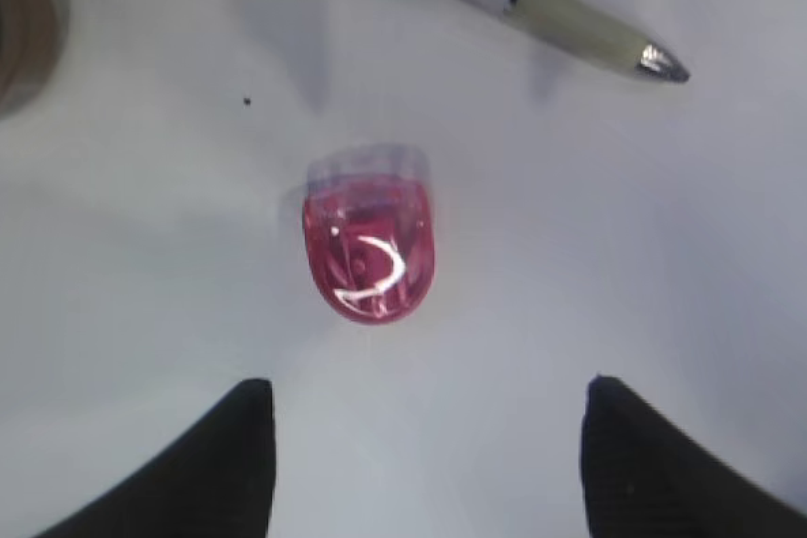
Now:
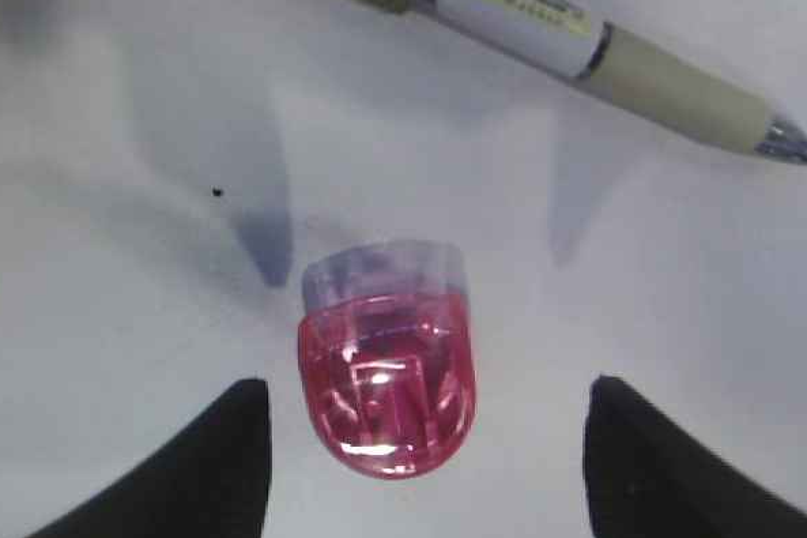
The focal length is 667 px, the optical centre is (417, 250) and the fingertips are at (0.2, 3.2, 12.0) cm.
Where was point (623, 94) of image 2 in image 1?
[538, 25]
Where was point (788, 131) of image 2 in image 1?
[659, 53]
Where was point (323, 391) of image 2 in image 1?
[321, 252]
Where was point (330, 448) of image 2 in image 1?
[326, 297]
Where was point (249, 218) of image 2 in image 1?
[270, 124]
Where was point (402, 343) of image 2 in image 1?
[380, 215]
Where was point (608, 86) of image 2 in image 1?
[526, 19]
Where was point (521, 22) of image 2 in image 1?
out of view
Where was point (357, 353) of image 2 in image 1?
[345, 222]
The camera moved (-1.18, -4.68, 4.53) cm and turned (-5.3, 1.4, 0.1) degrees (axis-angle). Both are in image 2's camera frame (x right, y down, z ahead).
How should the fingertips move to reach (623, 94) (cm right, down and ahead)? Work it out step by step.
Same point in image 1: (538, 25)
Lens distortion: small
Corrected for the turn = (538, 25) rotated by (5.3, -1.4, -0.1) degrees = (525, -45)
Shift in y = -45 − 94 = -139 px
Pixels from centre = -45 − 250 = -295 px
Depth = (focal length × move down − pixels from centre × move ahead) / shift = (667 × (-4.68) − (-295) × 4.53) / (-139) = (-3121.56 − (-1336.35)) / (-139) = -1785.21 / (-139) = 12.8 cm
Right of the camera = (x − centre x) × depth / focal length = (623 − 417) × 12.8 / 667 = 4.0 cm
Down from the camera = (y − centre y) × depth / focal length = (94 − 250) × 12.8 / 667 = -3.0 cm
Offset = (right, down, depth) − fingertips = (4.0, -3.0, 12.8) − (0.2, 3.2, 12.0) = (3.8, -6.2, 0.8) cm
Is that point where the fingertips would close? no
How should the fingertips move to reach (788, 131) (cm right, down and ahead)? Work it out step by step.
Same point in image 1: (659, 53)
Lens distortion: small
Corrected for the turn = (659, 53) rotated by (5.3, -1.4, -0.1) degrees = (648, -15)
Shift in y = -15 − 131 = -146 px
Pixels from centre = -15 − 250 = -265 px
Depth = (focal length × move down − pixels from centre × move ahead) / shift = (667 × (-4.68) − (-265) × 4.53) / (-146) = (-3121.56 − (-1200.45)) / (-146) = -1921.11 / (-146) = 13.2 cm
Right of the camera ≈ 7.2 cm
Down from the camera ≈ -2.3 cm
Offset = (right, down, depth) − fingertips = (7.2, -2.3, 13.2) − (0.2, 3.2, 12.0) = (7.0, -5.5, 1.2) cm
Is that point where the fingertips would close? no
